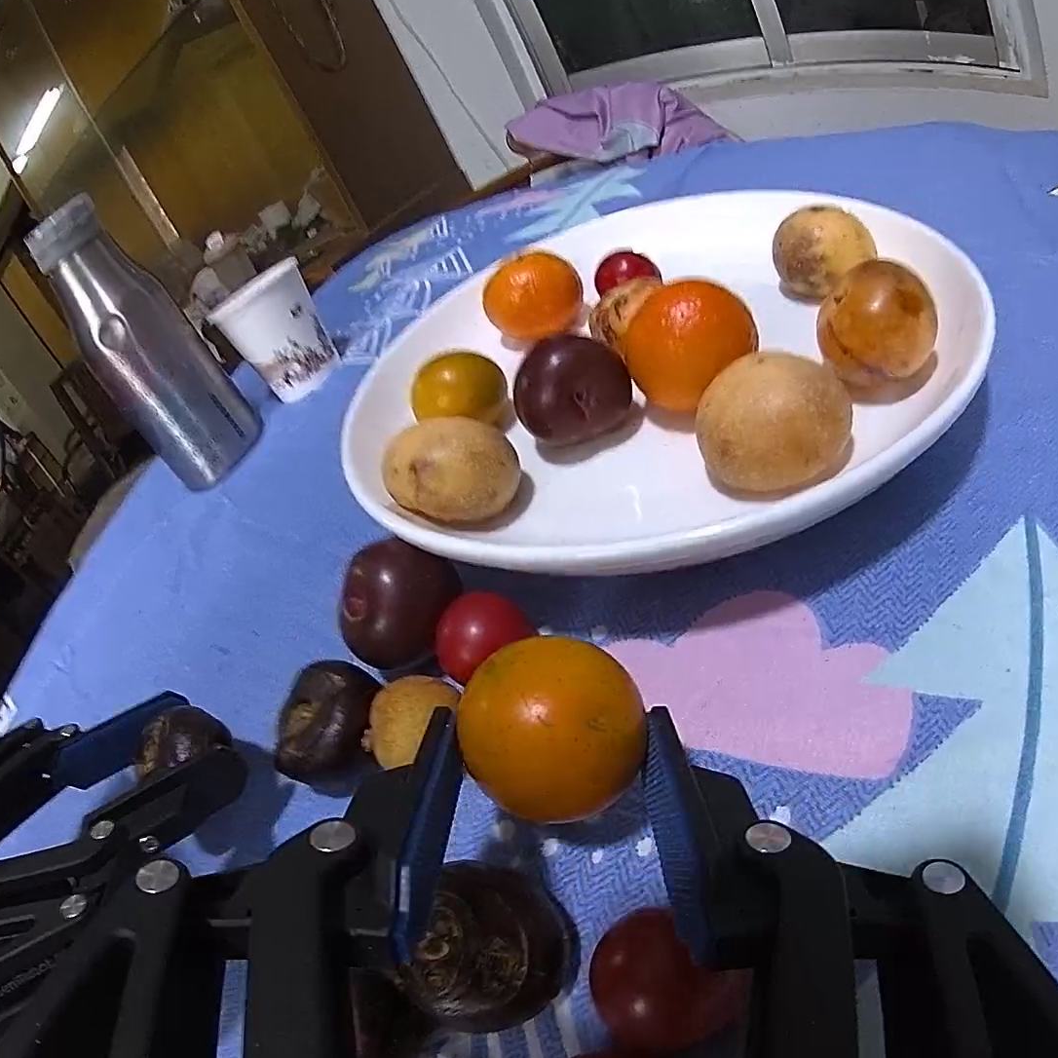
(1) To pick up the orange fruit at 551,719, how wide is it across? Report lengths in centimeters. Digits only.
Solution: 3.7
